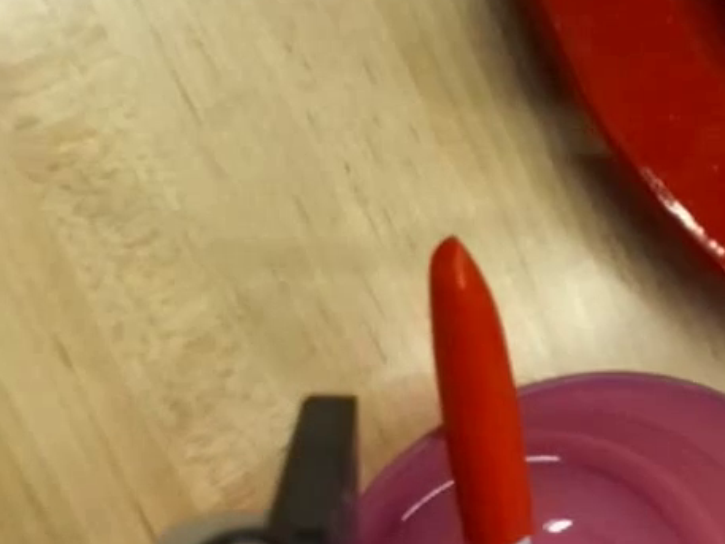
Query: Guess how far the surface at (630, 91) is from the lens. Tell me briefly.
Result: Somewhere near 23.0cm.
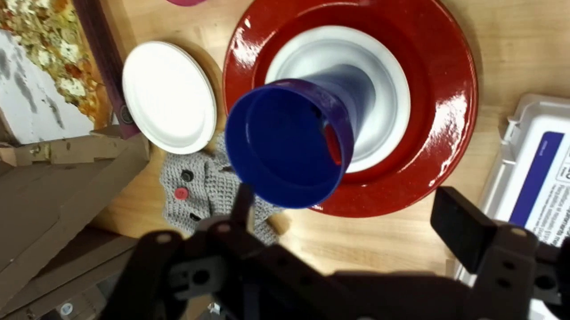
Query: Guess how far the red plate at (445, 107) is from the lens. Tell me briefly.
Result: Somewhere near 28.3cm.
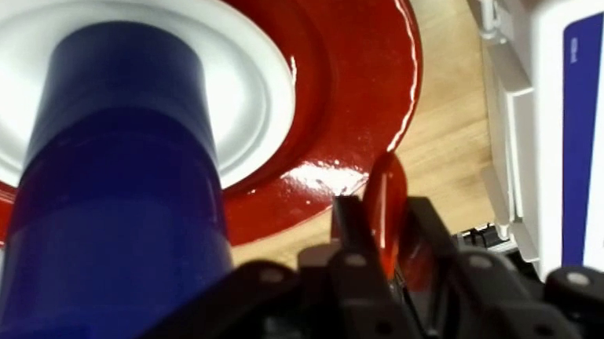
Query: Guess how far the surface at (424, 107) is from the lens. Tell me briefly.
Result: Somewhere near 29.5cm.
